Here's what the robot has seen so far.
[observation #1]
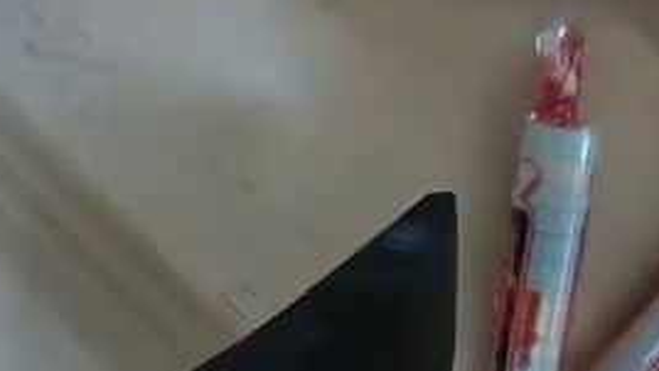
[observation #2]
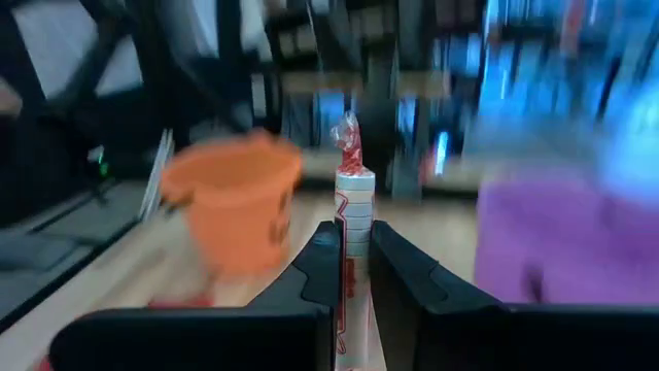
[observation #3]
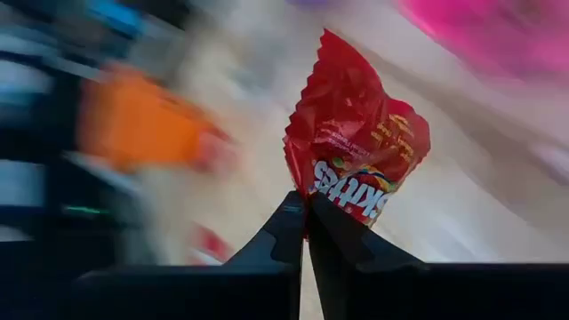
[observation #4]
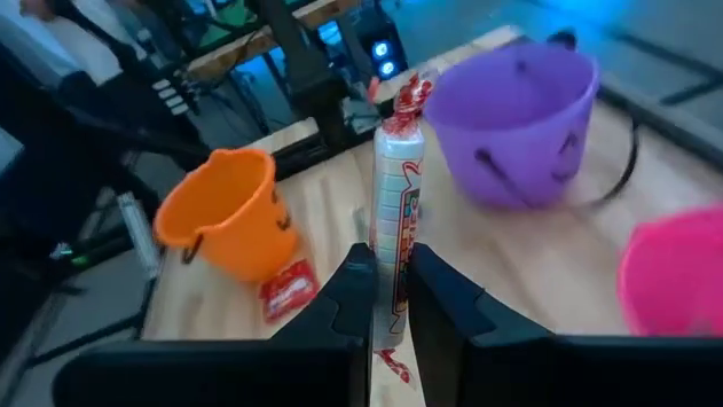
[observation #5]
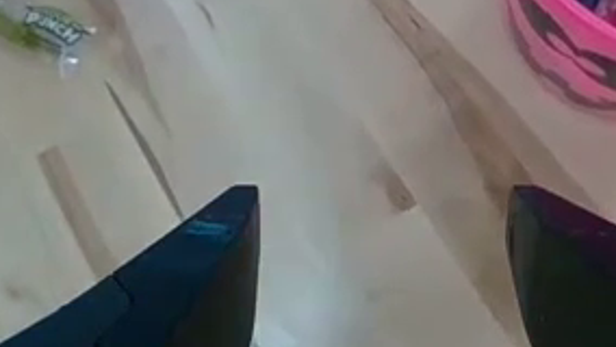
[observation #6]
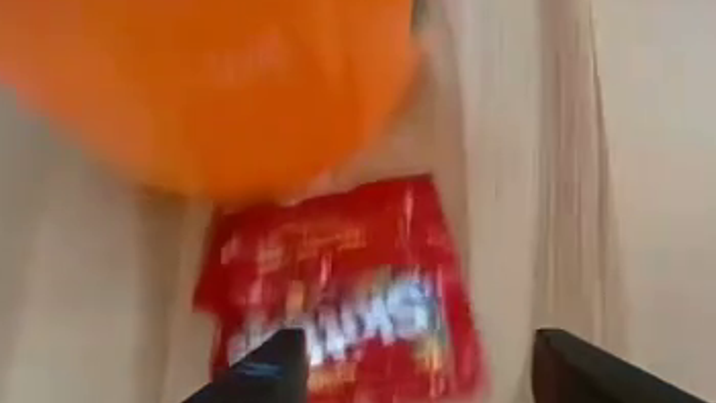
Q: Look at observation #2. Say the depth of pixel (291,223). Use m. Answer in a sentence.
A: It's 0.537 meters away.
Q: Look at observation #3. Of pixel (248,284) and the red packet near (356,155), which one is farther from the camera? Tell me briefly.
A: Farther: the red packet near (356,155)
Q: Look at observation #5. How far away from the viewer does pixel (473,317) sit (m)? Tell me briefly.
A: 0.279 meters from the camera.
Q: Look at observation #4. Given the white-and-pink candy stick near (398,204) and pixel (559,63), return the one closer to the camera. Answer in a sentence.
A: I'd say the white-and-pink candy stick near (398,204).
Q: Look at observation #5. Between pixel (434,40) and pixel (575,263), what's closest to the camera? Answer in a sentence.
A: Pixel (575,263) is closer to the camera.
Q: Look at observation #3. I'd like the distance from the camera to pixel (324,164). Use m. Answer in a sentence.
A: It's roughly 0.109 meters from the lens.
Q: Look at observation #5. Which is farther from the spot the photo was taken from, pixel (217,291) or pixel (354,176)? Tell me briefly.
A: pixel (354,176)
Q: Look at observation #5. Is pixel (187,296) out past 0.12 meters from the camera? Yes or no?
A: No.
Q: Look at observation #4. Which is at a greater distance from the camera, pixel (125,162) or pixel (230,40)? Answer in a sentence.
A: It would be pixel (230,40).
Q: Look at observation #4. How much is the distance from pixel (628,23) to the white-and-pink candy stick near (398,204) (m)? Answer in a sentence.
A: That's roughly 2.709 meters.
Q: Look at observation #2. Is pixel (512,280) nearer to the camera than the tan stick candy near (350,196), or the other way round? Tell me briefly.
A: Closer: the tan stick candy near (350,196)
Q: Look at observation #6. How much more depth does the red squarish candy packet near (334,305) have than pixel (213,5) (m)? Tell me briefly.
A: Approximately 0.070 meters.
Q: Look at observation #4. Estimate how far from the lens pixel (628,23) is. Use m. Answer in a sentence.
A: It's 2.098 meters away.
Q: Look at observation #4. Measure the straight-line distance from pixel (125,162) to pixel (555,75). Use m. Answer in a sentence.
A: I get 0.635 meters.
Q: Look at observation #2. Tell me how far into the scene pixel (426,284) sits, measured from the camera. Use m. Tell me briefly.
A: Somewhere near 0.067 meters.
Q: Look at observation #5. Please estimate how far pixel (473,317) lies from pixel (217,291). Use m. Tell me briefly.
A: About 0.219 meters, straight-line.
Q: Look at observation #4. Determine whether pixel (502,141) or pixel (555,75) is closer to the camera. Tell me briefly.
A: Pixel (502,141), it seems.
